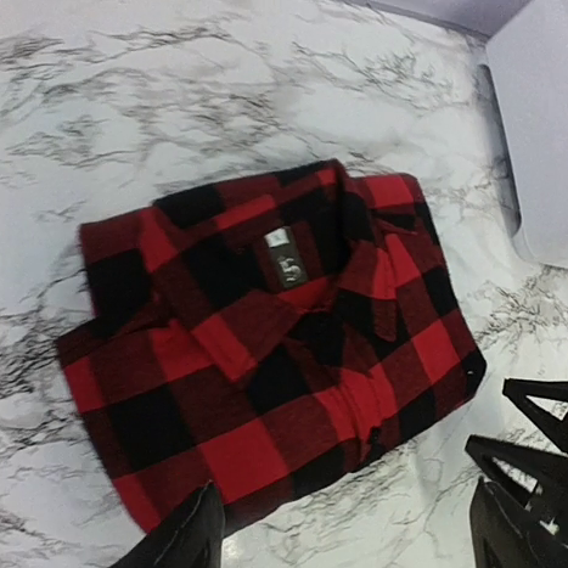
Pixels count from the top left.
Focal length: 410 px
The collar near <240, 332> sits on which side of the fingers, left or right? left
To center the gripper on the shirt near <240, 378>, go left or right? left
Which gripper-frame move puts the fingers right at the white label near <275, 238> in centimeters? Number only. Positive means right and down and forward. (-4.3, -1.5, 17.9)
How far forward until the jaws are level with the collar near <240, 332> in centimeters? Number only. 13.3
